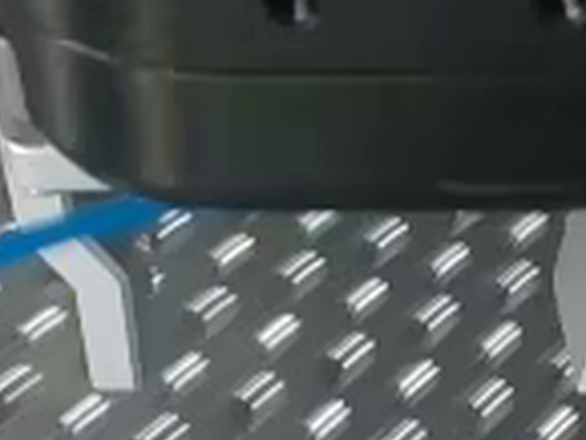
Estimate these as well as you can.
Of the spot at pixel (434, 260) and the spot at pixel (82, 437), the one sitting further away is the spot at pixel (434, 260).
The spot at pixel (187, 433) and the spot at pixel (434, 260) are 6 centimeters apart.
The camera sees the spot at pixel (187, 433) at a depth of 22 centimeters.
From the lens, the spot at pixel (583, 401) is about 24 centimeters away.
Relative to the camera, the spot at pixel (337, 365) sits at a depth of 23 centimeters.
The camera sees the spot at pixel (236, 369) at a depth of 23 centimeters.
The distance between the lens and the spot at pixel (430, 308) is 24 centimeters.
